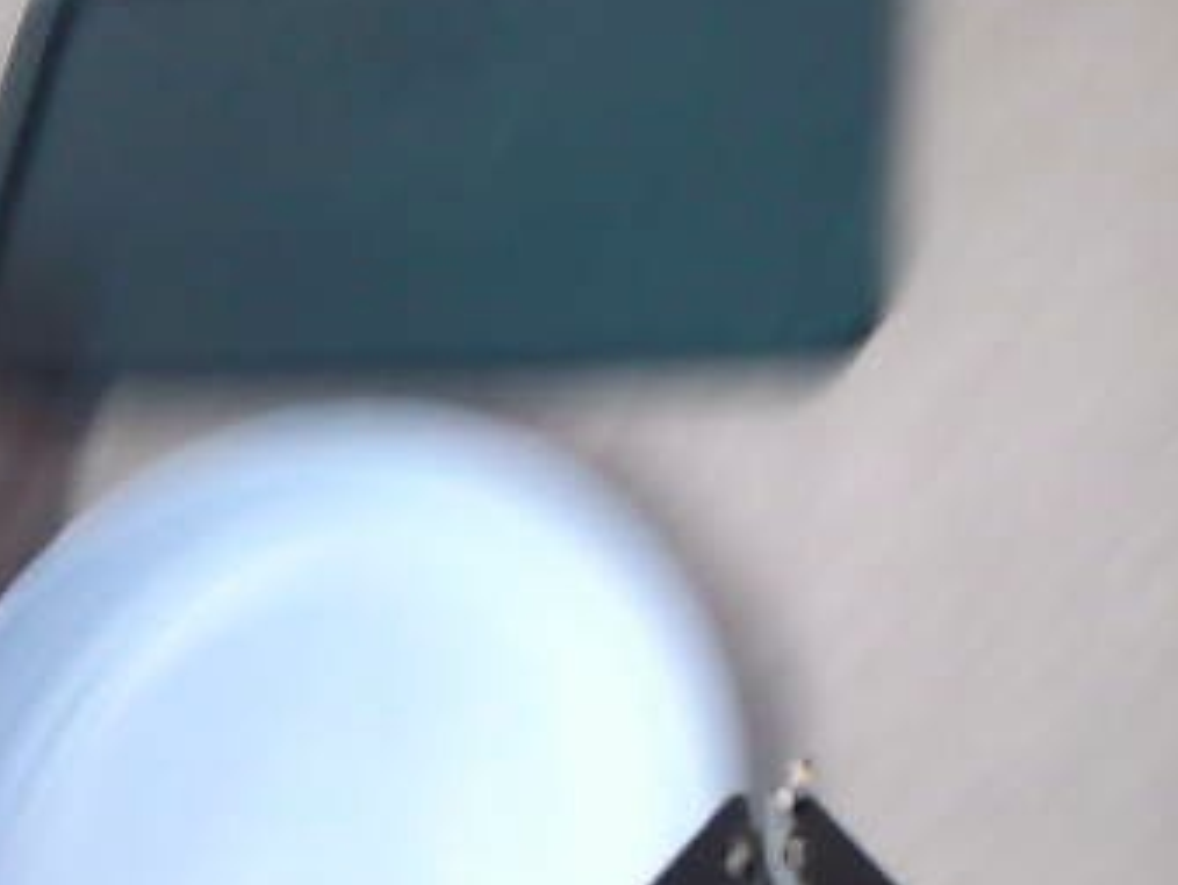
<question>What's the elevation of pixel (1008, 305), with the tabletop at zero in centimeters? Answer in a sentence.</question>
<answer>Relative to the tabletop, the height of pixel (1008, 305) is 0.0 centimetres.</answer>
